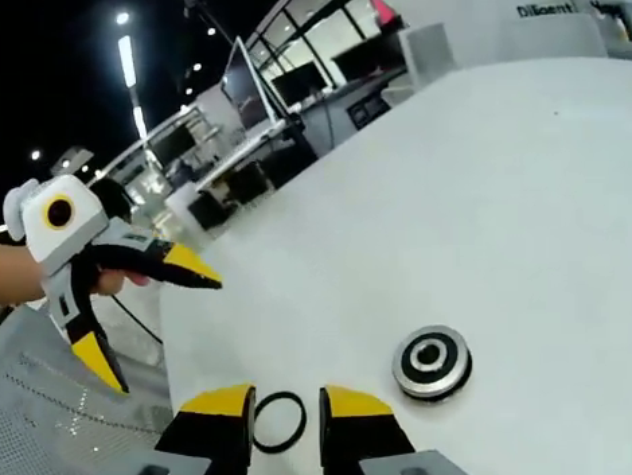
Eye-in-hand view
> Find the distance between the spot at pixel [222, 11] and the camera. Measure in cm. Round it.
254 centimeters or so.
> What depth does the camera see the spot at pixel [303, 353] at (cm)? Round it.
Its depth is about 20 centimeters.
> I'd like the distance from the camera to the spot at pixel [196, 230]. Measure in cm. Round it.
Depth: 314 centimeters.
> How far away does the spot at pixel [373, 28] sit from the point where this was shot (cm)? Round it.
Roughly 249 centimeters from the viewpoint.
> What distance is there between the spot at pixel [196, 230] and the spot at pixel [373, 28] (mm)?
Roughly 3098 millimeters in a straight line.
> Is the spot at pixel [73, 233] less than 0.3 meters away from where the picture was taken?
Yes.
